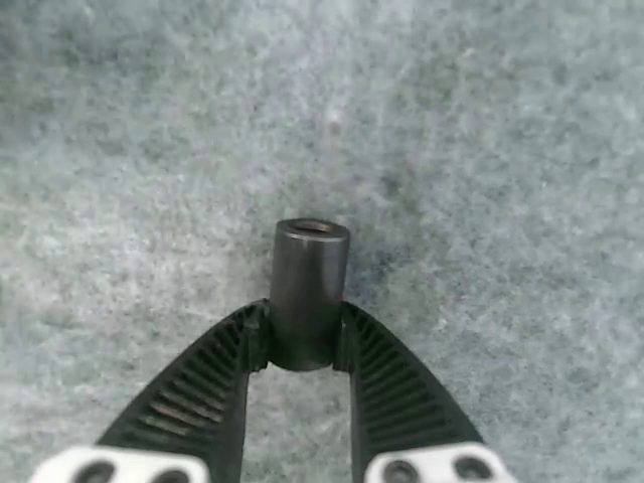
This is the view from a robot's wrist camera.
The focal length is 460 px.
Distance from the point at (x=372, y=176) to the dark sleeve seen at (x=309, y=266)? No need to be exact. Say it as you would aloud.
=> Three centimetres
Distance of the dark sleeve seen at (x=309, y=266) from the lens? No need to be exact. Say it as you would aloud.
=> Eleven centimetres
Which is nearest the camera out of the point at (x=469, y=422) and the point at (x=529, y=440)?
=> The point at (x=469, y=422)
How far does the camera sit from the point at (x=561, y=142)? No need to be exact. Say it as you would aloud.
=> Twelve centimetres
Distance of the point at (x=529, y=440) relative to the point at (x=458, y=252)? No need to be exact. Say it as you would aloud.
=> Six centimetres
distance camera the point at (x=458, y=252)
No need to be exact. Say it as you would aloud.
=> Twelve centimetres
What's the z-distance of the point at (x=152, y=354) from the camera? No need to be exact. Say it as you would aloud.
=> Thirteen centimetres
how far apart the point at (x=519, y=320) and the point at (x=469, y=422)
No need to be exact. Say it as you would aloud.
=> Five centimetres
